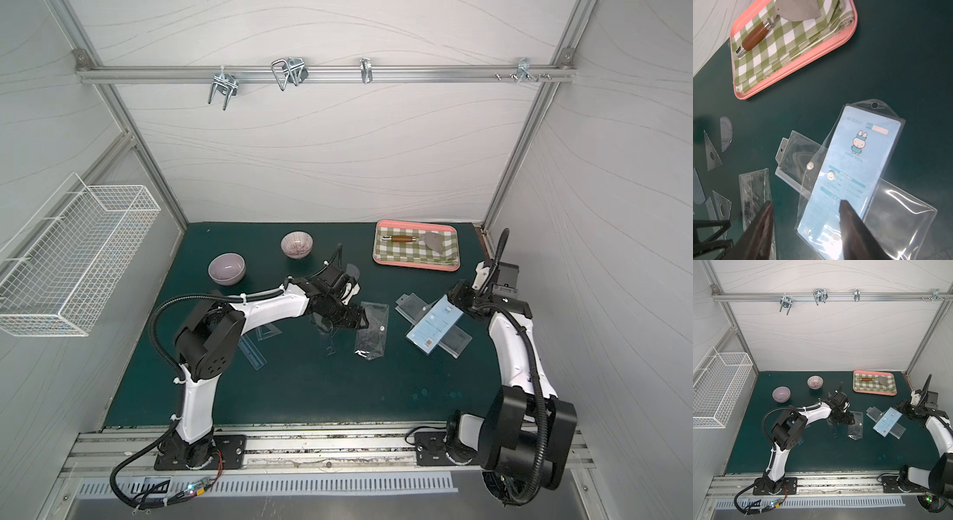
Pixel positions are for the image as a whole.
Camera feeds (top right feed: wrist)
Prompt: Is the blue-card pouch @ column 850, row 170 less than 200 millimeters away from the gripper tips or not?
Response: Yes

